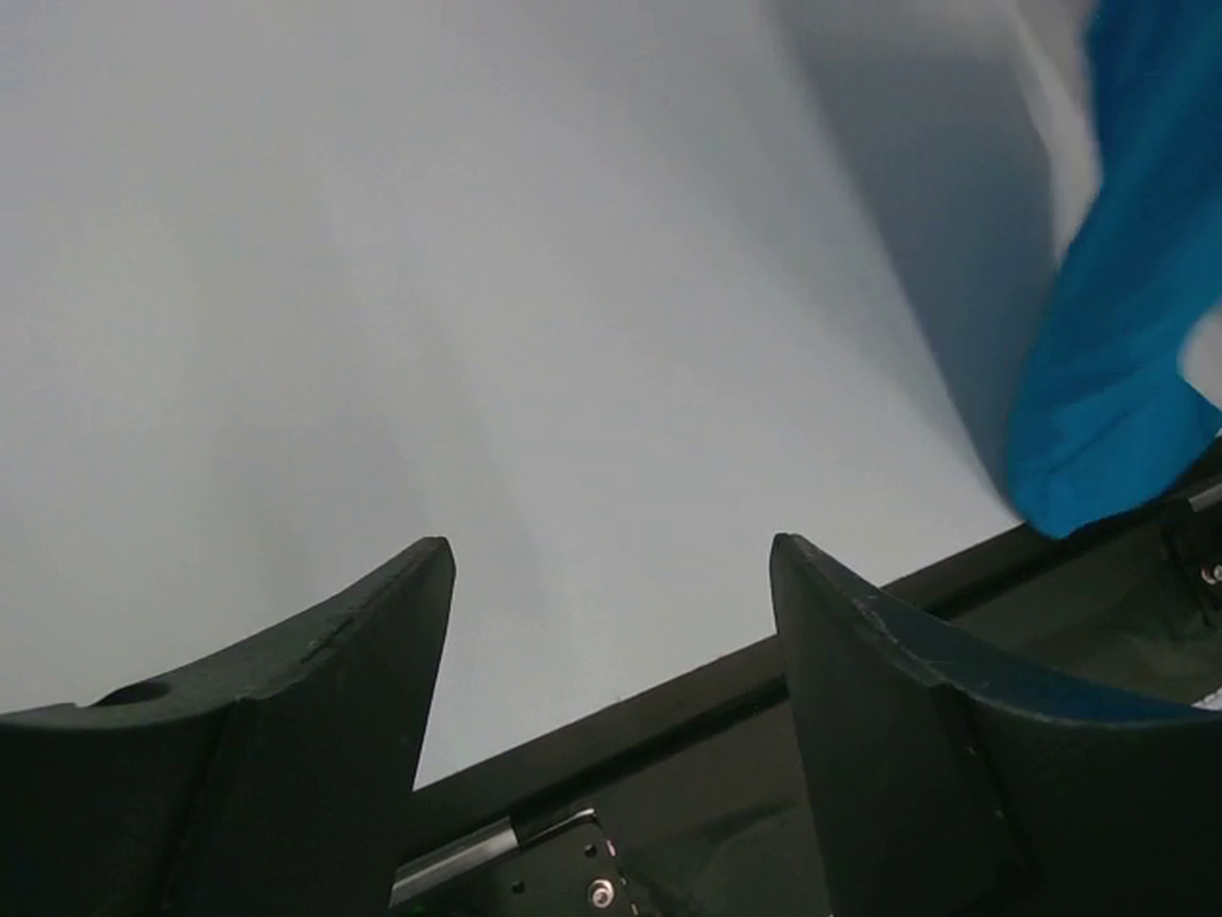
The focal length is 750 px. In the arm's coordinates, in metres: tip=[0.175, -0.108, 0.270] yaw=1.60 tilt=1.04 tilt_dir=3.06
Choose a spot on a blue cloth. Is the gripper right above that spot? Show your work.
Blue cloth: pixel (1110, 425)
Where the gripper would land: (523, 570)
Offset right in the image ≈ 0.349 m
Offset up in the image ≈ 0.084 m
Image right, in the arm's axes = (cos(yaw), sin(yaw)) = (cos(1.60), sin(1.60)) = (-0.029, 1.000)
Image up, in the arm's axes = (-sin(yaw), cos(yaw)) = (-1.000, -0.029)
Move = offset right × image right + offset up × image up = 0.349 × (-0.029, 1.000) + 0.084 × (-1.000, -0.029) = (-0.094, 0.347) m
New position = tip + move = (0.175, -0.108) + (-0.094, 0.347) = (0.081, 0.239) m
Distance to move = √((-0.094)² + 0.347²) = 0.360 m
Lined up (within 0.02 m)? 0.360 ≥ 0.02, so no
